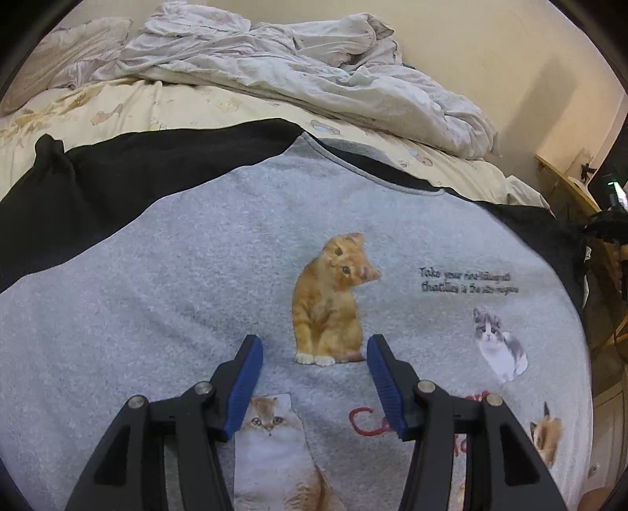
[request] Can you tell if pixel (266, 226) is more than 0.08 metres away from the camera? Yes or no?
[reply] Yes
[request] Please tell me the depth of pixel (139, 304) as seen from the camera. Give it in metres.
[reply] 0.116 metres
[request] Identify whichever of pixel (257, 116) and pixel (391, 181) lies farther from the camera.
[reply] Pixel (257, 116)
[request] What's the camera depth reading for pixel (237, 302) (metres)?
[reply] 0.134 metres
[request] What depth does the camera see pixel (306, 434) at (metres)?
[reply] 0.099 metres
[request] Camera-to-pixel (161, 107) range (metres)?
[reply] 0.272 metres
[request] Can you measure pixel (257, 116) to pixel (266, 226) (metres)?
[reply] 0.257 metres
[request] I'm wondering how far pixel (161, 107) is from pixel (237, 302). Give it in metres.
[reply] 0.380 metres
